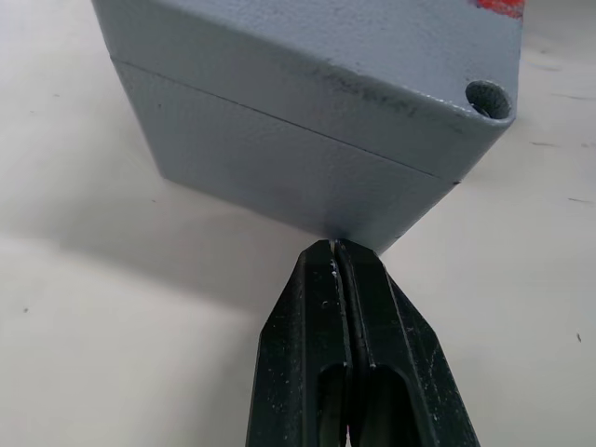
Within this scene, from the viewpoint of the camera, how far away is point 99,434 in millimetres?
75

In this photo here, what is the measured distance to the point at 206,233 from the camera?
0.099 metres

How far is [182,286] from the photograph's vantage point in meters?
0.092

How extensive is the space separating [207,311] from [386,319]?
4.6cm

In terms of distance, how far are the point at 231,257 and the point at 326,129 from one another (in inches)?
1.88

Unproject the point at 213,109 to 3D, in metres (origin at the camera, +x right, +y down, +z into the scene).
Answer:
(-0.015, -0.021, 0.067)

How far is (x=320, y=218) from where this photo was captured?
90mm

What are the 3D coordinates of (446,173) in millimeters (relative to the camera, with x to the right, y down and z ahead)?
(26, -9, 65)

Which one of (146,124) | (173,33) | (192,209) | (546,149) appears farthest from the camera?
(546,149)

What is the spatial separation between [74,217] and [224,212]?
0.039m

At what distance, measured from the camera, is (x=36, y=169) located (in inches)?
3.92

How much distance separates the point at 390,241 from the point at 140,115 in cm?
6.3

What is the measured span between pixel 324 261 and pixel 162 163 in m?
0.048

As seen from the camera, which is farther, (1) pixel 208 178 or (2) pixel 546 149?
(2) pixel 546 149

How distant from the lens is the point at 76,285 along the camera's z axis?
0.290 ft

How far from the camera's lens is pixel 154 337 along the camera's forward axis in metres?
0.086

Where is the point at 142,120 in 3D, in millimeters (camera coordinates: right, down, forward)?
(-32, -21, 77)

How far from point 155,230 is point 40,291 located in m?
0.029

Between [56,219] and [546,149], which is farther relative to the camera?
[546,149]

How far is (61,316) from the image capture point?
3.35 inches

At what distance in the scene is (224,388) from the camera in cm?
8.2

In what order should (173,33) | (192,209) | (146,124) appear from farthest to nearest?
1. (192,209)
2. (146,124)
3. (173,33)

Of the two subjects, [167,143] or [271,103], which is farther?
[167,143]
